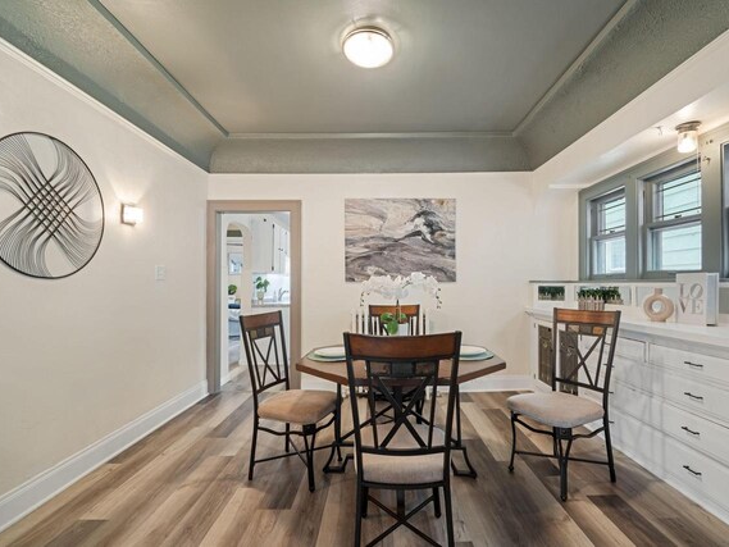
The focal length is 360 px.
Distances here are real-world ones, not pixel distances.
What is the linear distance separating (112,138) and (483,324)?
375 cm

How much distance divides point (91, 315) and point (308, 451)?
168 cm

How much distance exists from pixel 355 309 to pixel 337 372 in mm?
1938

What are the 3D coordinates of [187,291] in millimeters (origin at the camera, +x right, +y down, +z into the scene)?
(-1748, 178, 3693)

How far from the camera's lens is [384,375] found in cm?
159

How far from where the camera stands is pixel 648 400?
225 cm

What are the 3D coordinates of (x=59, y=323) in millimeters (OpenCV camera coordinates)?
(-1801, 296, 2237)

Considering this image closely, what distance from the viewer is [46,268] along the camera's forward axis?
215 cm

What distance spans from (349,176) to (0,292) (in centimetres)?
299

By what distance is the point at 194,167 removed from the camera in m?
3.81

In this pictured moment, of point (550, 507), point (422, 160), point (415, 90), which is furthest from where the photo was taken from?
point (422, 160)

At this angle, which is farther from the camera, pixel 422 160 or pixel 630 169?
pixel 422 160

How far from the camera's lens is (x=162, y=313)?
3.27 m

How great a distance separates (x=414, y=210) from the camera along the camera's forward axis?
404 centimetres

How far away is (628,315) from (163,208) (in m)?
4.03

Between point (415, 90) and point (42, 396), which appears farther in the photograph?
point (415, 90)

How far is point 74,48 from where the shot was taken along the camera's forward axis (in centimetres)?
221

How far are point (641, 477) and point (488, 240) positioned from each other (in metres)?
2.49

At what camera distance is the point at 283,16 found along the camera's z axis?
7.15 feet

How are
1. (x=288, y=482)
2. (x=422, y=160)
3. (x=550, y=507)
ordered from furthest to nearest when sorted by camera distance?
(x=422, y=160)
(x=288, y=482)
(x=550, y=507)

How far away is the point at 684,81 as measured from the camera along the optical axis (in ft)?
6.56

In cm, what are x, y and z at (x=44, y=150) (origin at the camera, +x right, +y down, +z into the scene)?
(-180, -69, 213)

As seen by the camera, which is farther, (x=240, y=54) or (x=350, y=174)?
(x=350, y=174)
